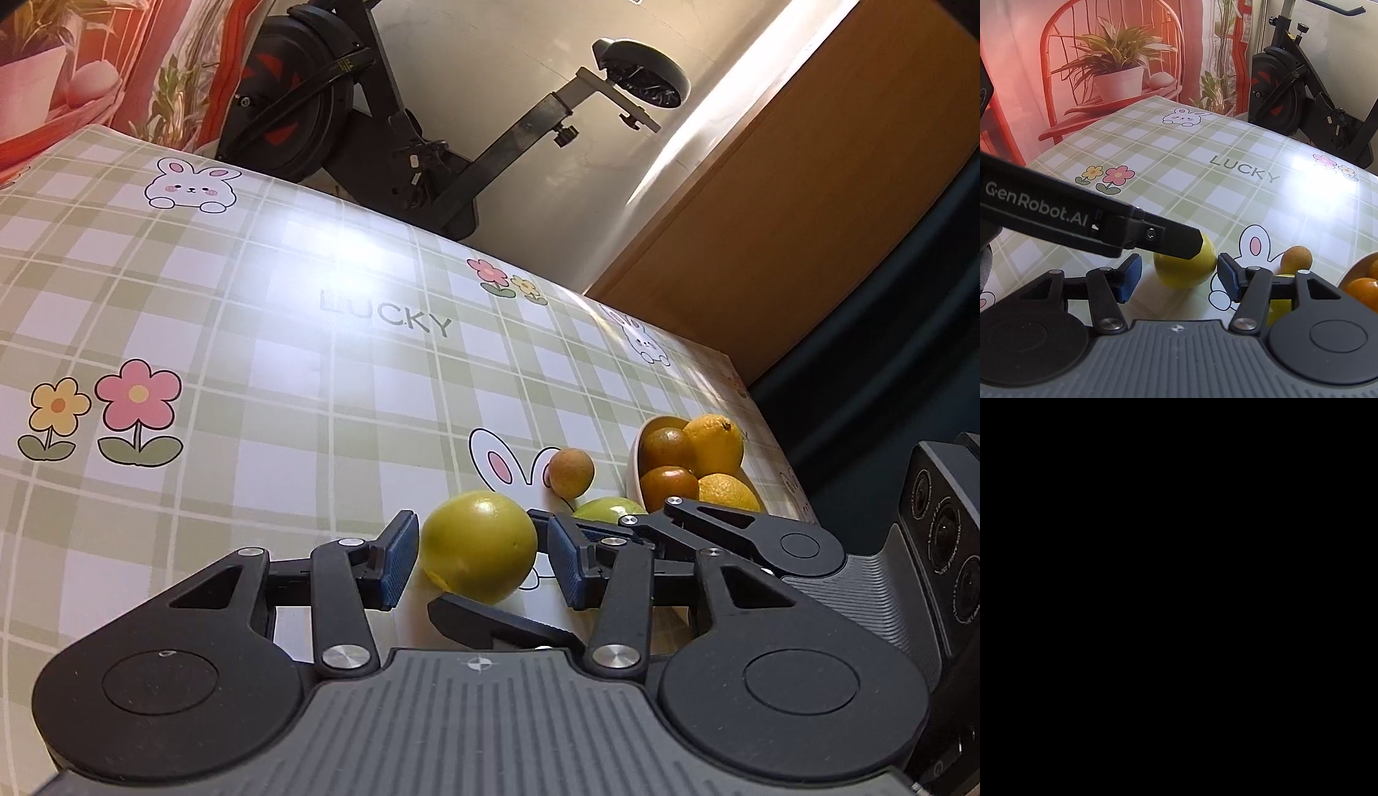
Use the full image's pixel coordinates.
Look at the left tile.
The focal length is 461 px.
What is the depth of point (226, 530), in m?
0.146
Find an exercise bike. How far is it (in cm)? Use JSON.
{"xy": [392, 124], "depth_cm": 64.9}
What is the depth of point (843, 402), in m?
0.545
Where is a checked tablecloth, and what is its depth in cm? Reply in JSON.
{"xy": [275, 379], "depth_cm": 19.8}
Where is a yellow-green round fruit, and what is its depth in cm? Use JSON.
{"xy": [478, 545], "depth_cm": 14.5}
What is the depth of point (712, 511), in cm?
17.1
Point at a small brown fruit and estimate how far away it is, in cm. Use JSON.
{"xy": [571, 472], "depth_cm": 24.2}
